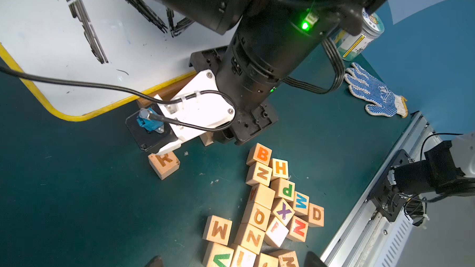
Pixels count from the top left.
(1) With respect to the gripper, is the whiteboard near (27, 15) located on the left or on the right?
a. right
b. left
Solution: b.
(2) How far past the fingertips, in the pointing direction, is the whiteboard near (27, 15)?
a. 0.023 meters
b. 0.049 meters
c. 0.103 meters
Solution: c.
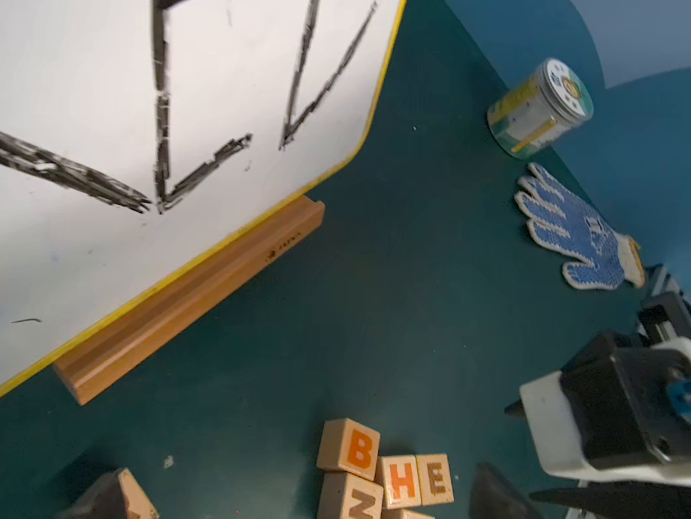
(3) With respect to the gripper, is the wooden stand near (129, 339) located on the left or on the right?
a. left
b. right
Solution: a.
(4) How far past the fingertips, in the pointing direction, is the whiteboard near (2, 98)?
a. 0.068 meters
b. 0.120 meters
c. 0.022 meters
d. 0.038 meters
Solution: a.
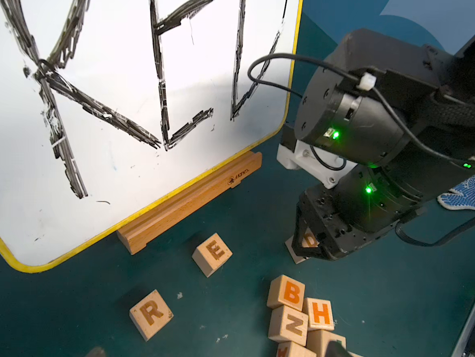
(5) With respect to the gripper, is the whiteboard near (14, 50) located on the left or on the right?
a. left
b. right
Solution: a.
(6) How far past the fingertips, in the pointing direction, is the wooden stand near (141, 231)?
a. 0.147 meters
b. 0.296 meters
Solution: a.
